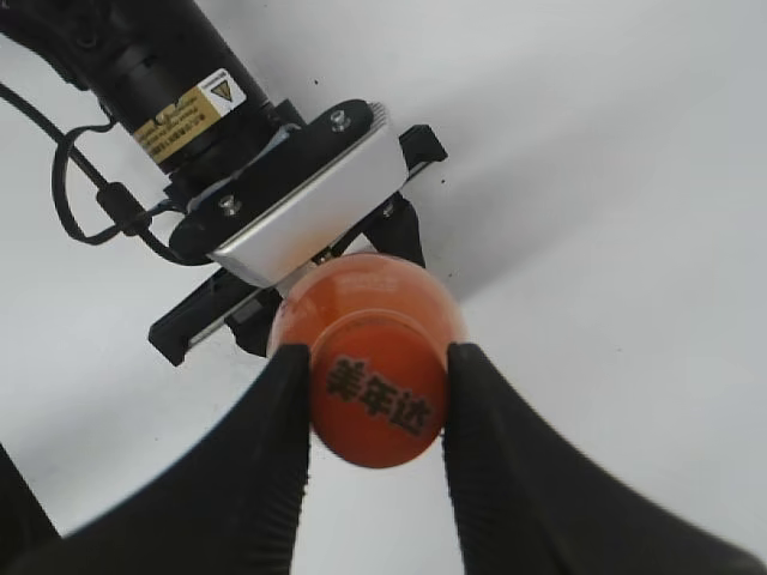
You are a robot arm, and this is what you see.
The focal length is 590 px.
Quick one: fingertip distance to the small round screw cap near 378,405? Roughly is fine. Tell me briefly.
The distance separating the small round screw cap near 378,405 from the fingertips is 1cm.
